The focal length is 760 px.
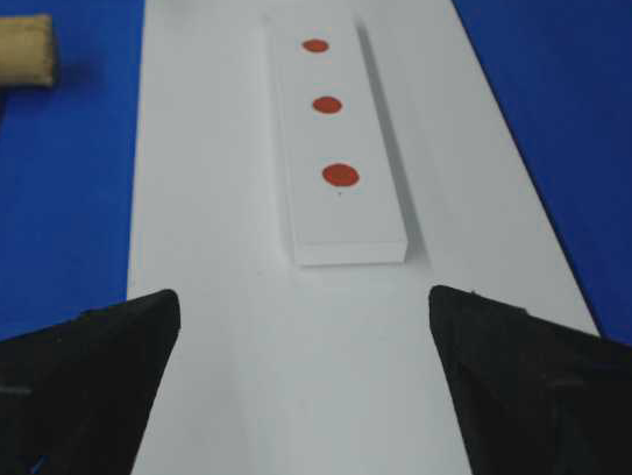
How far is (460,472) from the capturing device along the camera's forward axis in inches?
12.49

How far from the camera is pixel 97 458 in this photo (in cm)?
12.8

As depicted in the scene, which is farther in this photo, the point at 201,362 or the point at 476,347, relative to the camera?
the point at 201,362

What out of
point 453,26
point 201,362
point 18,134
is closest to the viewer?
point 201,362

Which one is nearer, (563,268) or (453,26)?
(563,268)

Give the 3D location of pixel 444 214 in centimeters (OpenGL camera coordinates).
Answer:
(7.2, 1.3, -42.5)

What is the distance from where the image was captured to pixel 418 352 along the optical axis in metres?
0.358

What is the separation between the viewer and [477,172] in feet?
1.473

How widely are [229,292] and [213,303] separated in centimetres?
1.0

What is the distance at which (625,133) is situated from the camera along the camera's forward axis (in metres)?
0.483

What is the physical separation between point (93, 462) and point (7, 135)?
0.365 metres

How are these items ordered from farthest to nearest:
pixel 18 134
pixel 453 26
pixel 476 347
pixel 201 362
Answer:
pixel 453 26 → pixel 18 134 → pixel 201 362 → pixel 476 347

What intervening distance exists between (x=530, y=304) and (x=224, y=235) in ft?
0.535

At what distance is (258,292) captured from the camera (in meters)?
0.379

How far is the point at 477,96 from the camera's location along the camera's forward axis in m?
0.499

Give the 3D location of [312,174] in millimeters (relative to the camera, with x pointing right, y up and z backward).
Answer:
(-2, 34, -412)

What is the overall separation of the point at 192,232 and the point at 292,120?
93 mm

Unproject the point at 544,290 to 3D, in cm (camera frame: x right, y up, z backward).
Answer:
(11.8, -2.7, -39.2)

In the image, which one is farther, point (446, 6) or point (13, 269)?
point (446, 6)

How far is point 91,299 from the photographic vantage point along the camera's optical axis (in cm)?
37.3

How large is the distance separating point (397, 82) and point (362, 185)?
0.126 meters

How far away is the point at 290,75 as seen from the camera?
0.474m

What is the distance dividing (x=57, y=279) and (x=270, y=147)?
0.146 metres
